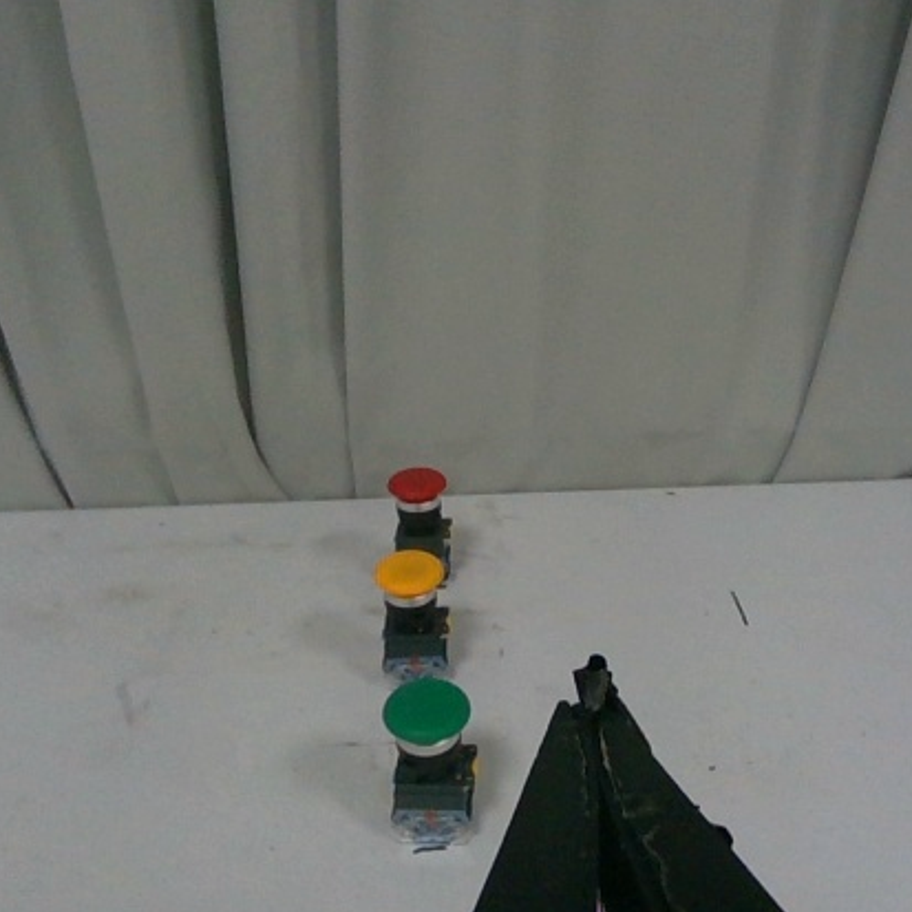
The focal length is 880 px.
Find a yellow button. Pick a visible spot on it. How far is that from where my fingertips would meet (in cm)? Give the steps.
Where the fingertips would meet: at (547, 718), depth ≈ 10.0 cm
Yellow button: at (405, 575), depth ≈ 47.9 cm
Ahead = object depth − fingertip depth = 47.9 − 10.0 = 37.9 cm
Right of the fingertips ≈ -4.8 cm
Down from the fingertips ≈ 0.7 cm
Total distance = √(ahead² + right² + down²) = √(37.9² + (-4.8)² + 0.7²) = 38.2 cm
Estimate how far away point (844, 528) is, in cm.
65.2
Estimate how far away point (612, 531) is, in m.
0.66
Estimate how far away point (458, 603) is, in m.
0.58
